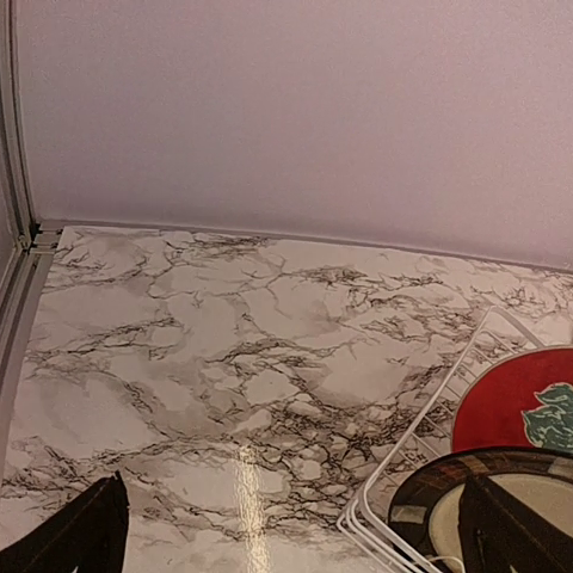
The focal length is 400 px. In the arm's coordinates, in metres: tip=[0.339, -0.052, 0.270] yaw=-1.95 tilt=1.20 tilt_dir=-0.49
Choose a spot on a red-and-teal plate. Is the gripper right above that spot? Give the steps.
Red-and-teal plate: at (521, 400)
Going straight down, the gripper lands at: (212, 569)
Offset right in the picture ~ 0.261 m
Offset up in the picture ~ 0.125 m
Picture right, in the arm's axes = (cos(yaw), sin(yaw)) = (cos(-1.95), sin(-1.95)) = (-0.370, -0.929)
Picture up, in the arm's axes = (-sin(yaw), cos(yaw)) = (0.929, -0.370)
Move = offset right * picture right + offset up * picture up = 0.261 * (-0.370, -0.929) + 0.125 * (0.929, -0.370) = (0.020, -0.289) m
Target = tip + move = (0.339, -0.052) + (0.020, -0.289) = (0.359, -0.341) m
Distance to move = sqrt(0.020**2 + (-0.289)**2) = 0.290 m
Lined up (within 0.02 m)? 0.290 >= 0.02, so no
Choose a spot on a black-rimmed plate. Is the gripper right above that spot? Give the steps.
Black-rimmed plate: at (550, 501)
Going straight down, the gripper lands at: (212, 569)
Offset right in the picture ~ 0.202 m
Offset up in the picture ~ 0.013 m
Picture right, in the arm's axes = (cos(yaw), sin(yaw)) = (cos(-1.95), sin(-1.95)) = (-0.370, -0.929)
Picture up, in the arm's axes = (-sin(yaw), cos(yaw)) = (0.929, -0.370)
Move = offset right * picture right + offset up * picture up = 0.202 * (-0.370, -0.929) + 0.013 * (0.929, -0.370) = (-0.063, -0.192) m
Target = tip + move = (0.339, -0.052) + (-0.063, -0.192) = (0.276, -0.244) m
Distance to move = sqrt((-0.063)**2 + (-0.192)**2) = 0.202 m
Lined up (within 0.02 m)? 0.202 >= 0.02, so no
